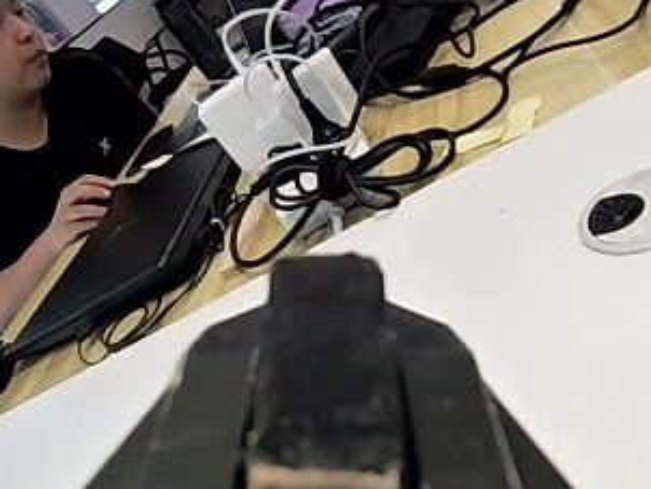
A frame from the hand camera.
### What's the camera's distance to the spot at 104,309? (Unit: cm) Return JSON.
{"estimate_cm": 63.5}

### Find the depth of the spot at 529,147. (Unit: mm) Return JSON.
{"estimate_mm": 402}

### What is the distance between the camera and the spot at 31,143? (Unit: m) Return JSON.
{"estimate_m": 1.129}

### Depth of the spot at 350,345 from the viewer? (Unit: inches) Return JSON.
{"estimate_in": 2.9}

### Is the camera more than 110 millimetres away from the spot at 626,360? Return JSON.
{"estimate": true}

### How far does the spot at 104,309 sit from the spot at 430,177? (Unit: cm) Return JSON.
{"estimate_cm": 35.2}

